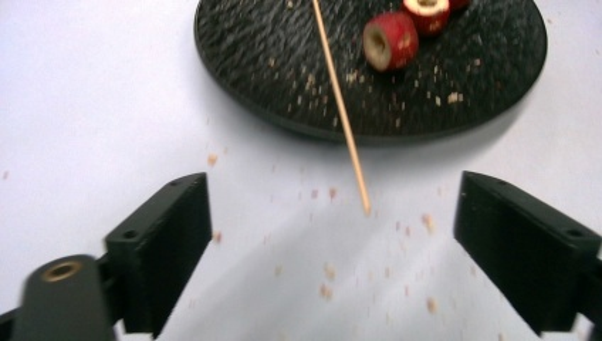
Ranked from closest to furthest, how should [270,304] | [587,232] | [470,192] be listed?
[587,232] → [470,192] → [270,304]

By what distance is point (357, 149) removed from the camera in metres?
0.162

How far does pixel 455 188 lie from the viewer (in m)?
0.150

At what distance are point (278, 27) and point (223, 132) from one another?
8.0 centimetres

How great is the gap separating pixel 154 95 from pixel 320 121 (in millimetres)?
107

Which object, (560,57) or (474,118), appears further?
(560,57)

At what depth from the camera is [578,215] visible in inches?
5.56

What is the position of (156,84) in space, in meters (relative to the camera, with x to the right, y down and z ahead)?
(-0.089, -0.053, 0.190)

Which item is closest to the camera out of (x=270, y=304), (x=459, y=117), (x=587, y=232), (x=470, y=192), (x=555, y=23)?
(x=587, y=232)

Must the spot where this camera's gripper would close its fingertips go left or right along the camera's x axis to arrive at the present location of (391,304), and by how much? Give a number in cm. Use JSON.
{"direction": "right", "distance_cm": 2.6}

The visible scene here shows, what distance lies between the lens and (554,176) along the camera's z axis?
0.498 feet

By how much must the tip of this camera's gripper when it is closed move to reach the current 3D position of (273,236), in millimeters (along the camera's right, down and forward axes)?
(-23, 24, 27)

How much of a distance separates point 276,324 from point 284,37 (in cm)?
16.1

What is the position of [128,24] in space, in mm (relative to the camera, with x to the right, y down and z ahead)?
(-123, -104, 219)

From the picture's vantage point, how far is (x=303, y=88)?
16.6cm

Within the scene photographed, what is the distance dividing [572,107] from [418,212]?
11.8cm

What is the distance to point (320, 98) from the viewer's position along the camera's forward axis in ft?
0.530

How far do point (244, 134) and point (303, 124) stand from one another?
0.136 ft

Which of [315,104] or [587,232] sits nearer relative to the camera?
[587,232]

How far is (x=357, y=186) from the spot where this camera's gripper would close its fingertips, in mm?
43

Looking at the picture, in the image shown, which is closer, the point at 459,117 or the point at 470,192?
the point at 470,192

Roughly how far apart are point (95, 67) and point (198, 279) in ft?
0.522

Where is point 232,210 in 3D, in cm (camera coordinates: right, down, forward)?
(-3.2, 2.0, 14.7)

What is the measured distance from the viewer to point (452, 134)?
0.464 feet

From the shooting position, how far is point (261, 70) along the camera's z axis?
6.74 inches

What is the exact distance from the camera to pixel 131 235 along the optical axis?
64mm

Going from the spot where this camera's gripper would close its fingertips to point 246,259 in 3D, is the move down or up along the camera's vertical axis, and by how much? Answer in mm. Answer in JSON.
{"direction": "down", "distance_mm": 33}
